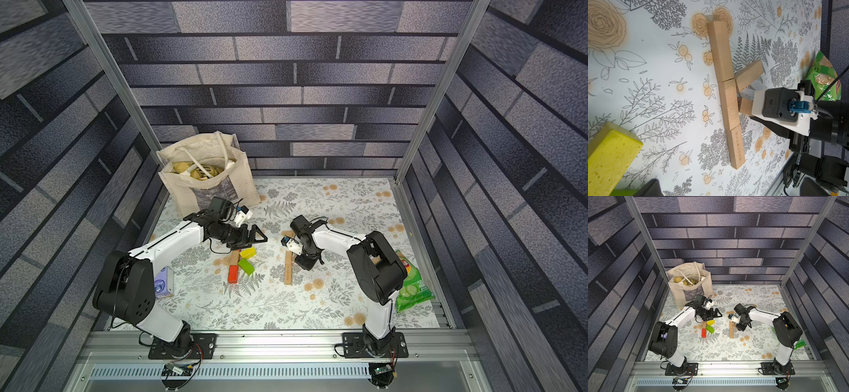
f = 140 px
Input: What is the current distance between the fingertips and the yellow block at 596,169? Reply in plain English.
Output: 102 mm in a straight line.
